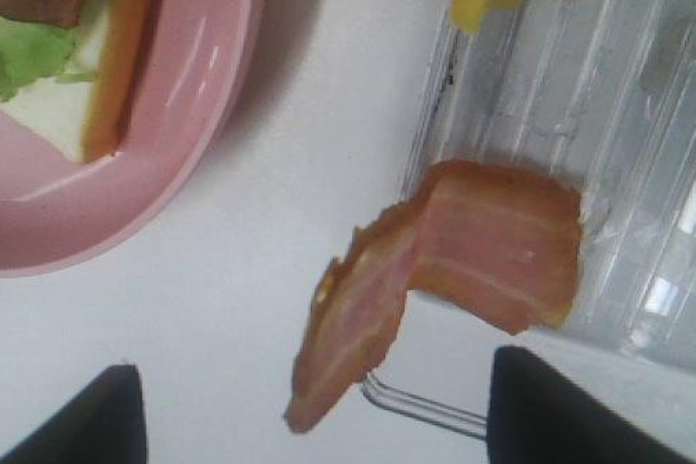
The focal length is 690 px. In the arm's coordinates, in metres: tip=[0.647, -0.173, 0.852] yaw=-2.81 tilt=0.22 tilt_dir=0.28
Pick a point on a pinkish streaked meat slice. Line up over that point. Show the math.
Pinkish streaked meat slice: at (470, 253)
Where the gripper would land: (313, 384)
Gap right in the picture ≈ 0.030 m
Gap up in the picture ≈ -0.005 m, after correcting for the viewing angle (in raw pixels, the point is above the landing spot)
Picture right, in the arm's axes = (cos(yaw), sin(yaw)) = (cos(-2.81), sin(-2.81)) = (-0.946, -0.326)
Picture up, in the arm's axes = (-sin(yaw), cos(yaw)) = (0.326, -0.946)
Move = gap right × picture right + gap up × picture up = 0.030 × (-0.946, -0.326) + (-0.005) × (0.326, -0.946) = (-0.030, -0.005) m
New position = tip + move = (0.647, -0.173) + (-0.030, -0.005) = (0.617, -0.178) m
Length of the move = √((-0.030)² + (-0.005)²) = 0.030 m
Lined up already (within 0.02 m)? 0.030 ≥ 0.02, so no
